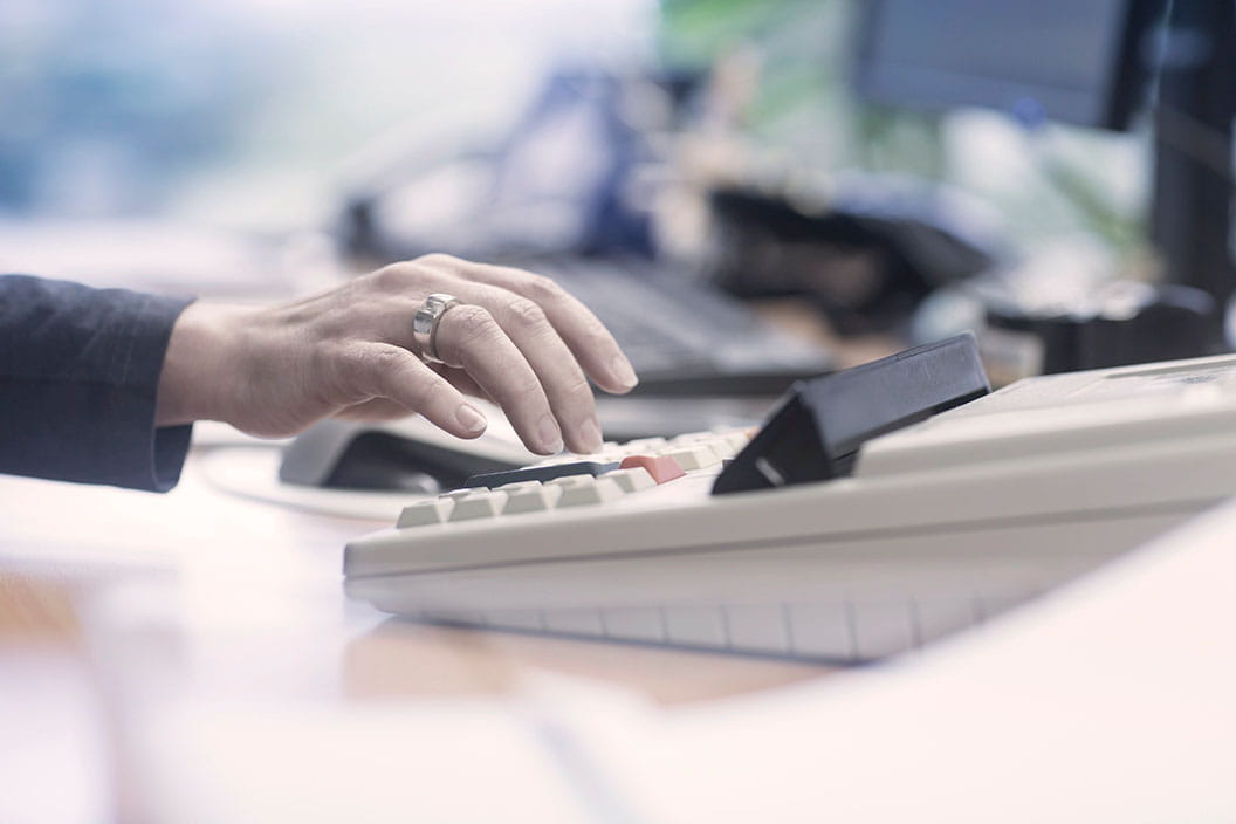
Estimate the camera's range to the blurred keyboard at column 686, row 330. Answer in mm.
~1317 millimeters.

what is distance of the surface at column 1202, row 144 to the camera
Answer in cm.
~135.5 centimeters.

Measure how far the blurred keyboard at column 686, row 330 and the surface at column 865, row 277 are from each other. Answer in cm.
~29.5 centimeters.

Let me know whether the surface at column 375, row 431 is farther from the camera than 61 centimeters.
Yep.

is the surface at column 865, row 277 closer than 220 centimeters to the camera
Yep.

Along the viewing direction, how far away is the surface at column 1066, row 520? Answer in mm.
~624 millimeters.

